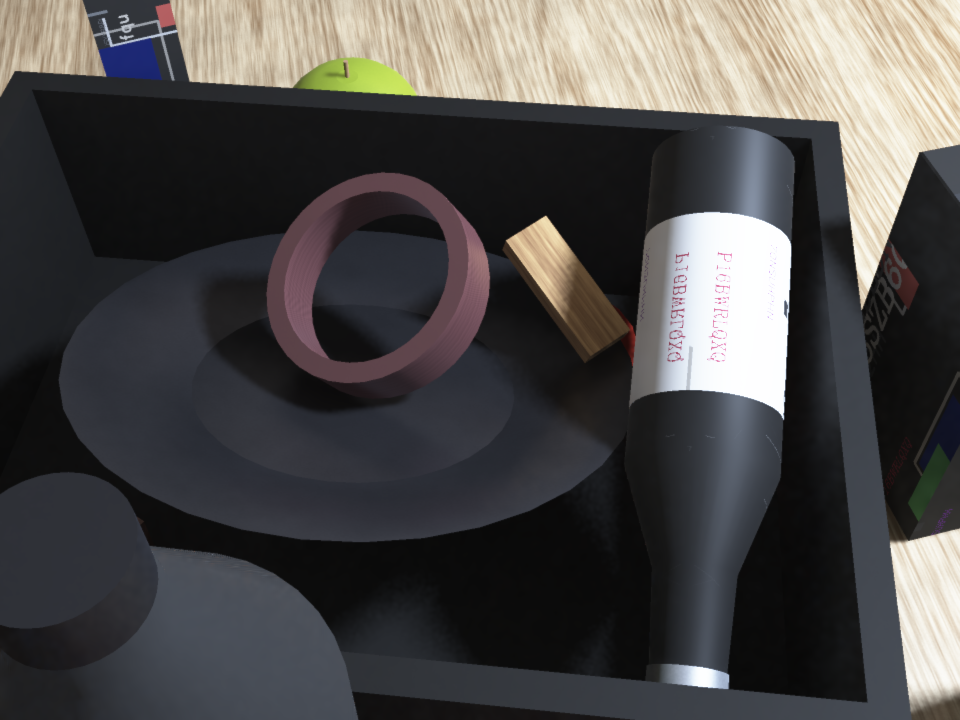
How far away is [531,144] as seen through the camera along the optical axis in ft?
1.875

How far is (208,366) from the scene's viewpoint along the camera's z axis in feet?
1.699

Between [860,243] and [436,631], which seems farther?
[860,243]

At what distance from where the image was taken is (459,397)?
51.3 centimetres

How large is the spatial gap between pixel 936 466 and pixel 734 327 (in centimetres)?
13.1

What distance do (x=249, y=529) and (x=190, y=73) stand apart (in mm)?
457

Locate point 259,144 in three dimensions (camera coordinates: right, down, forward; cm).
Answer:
(-10.9, -10.7, 59.1)

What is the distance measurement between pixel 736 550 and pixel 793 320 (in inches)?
6.25

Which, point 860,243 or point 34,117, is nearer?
point 34,117

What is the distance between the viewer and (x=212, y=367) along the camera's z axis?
1.698 ft

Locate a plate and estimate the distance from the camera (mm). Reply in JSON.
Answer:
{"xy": [318, 449], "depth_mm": 473}

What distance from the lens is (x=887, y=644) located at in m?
0.393

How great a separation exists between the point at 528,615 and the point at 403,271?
0.179 metres

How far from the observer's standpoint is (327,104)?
0.569 m

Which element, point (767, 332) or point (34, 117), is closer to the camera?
point (767, 332)

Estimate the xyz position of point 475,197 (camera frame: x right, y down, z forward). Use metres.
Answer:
(-0.002, -0.082, 0.603)

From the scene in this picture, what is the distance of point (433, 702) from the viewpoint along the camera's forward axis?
0.384 meters

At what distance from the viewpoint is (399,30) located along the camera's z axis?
80.5cm
